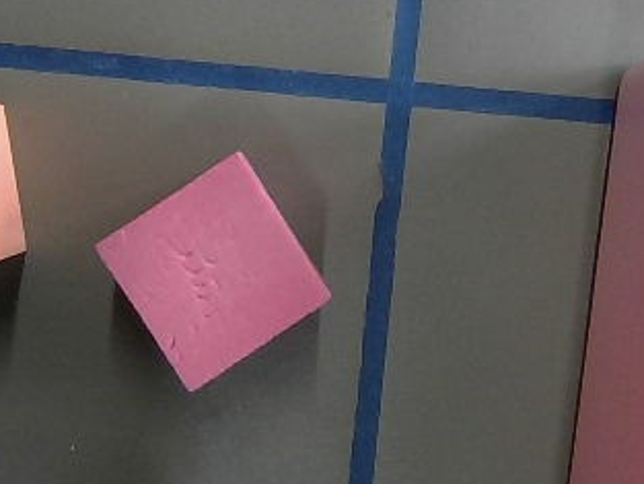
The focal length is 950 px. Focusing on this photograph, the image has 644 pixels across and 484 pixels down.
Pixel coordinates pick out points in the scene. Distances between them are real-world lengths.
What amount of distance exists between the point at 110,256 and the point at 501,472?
0.19 metres

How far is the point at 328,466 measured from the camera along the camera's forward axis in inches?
15.72

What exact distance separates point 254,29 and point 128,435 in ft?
0.57

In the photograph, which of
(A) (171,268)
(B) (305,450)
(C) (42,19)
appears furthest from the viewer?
(B) (305,450)

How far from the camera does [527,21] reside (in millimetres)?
383

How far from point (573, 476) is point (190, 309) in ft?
0.58

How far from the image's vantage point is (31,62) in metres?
0.38

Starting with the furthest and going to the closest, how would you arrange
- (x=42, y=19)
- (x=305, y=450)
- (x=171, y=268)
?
(x=305, y=450) → (x=42, y=19) → (x=171, y=268)

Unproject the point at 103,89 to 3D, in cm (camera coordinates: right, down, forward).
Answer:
(-8.8, -6.1, 37.7)

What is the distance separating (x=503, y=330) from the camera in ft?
1.30

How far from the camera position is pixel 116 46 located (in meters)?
0.38

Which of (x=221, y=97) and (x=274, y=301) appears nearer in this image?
(x=274, y=301)

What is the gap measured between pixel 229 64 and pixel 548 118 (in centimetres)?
13.1

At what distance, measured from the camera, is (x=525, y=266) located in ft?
1.29

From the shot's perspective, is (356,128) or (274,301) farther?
(356,128)

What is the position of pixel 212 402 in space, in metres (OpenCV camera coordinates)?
(-0.045, 0.065, 0.394)

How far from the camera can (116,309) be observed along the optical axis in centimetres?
38.8

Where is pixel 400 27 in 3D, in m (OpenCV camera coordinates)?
(0.032, -0.086, 0.381)

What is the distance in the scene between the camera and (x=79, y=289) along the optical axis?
386mm

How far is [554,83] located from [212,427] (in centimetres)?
19.7

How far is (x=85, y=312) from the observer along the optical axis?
0.39 meters

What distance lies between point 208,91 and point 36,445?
0.530 feet

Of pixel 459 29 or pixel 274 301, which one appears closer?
pixel 274 301
